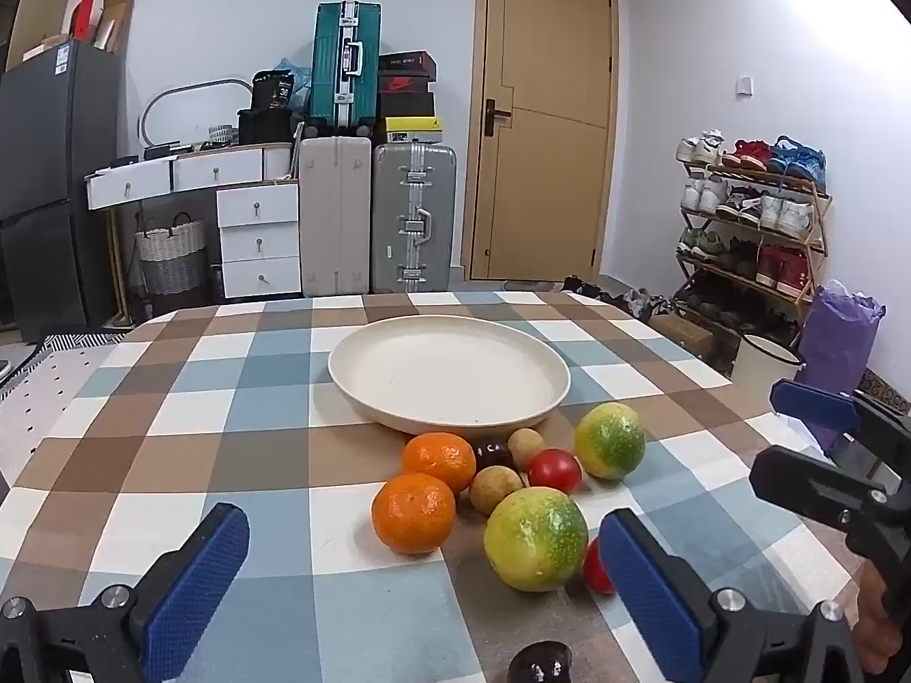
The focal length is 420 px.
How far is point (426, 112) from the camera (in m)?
1.74
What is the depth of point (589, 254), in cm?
272.6
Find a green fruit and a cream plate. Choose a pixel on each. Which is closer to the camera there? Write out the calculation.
Green fruit: pixel (534, 535), depth ≈ 19.2 cm
Cream plate: pixel (469, 379), depth ≈ 44.2 cm
Compare the depths: 19.2 < 44.2
Answer: green fruit
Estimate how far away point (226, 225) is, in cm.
174.3
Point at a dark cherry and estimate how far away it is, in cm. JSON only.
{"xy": [542, 664], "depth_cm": 14.9}
